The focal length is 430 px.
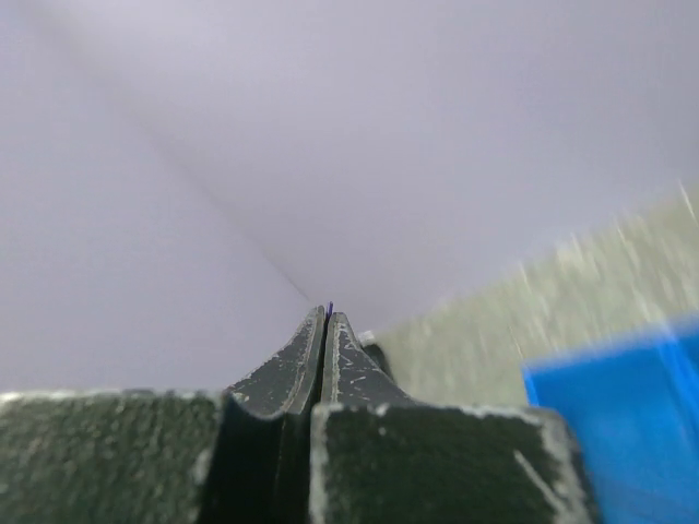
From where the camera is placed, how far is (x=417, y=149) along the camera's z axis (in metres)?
0.680

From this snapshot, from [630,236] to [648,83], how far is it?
0.782ft

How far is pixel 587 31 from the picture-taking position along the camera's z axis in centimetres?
57.6

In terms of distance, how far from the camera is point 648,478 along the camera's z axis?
0.469 m

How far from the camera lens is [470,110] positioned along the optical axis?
25.28 inches

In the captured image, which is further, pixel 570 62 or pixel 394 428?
pixel 570 62

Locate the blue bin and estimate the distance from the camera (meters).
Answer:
(623, 438), 0.509 meters

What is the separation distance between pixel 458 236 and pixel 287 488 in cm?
74.5

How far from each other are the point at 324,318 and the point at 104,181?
20.30 inches

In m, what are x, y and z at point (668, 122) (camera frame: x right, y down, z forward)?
(0.489, -0.216, 0.644)

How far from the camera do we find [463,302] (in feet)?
2.698

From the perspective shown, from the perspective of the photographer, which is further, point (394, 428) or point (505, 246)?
point (505, 246)

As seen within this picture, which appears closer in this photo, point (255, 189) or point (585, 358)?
point (585, 358)

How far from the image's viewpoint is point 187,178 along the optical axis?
2.273ft

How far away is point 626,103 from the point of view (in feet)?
2.063

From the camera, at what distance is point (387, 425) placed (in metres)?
0.033

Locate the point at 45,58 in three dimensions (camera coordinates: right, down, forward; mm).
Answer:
(-387, -264, 541)

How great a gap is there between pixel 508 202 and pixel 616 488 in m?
0.441
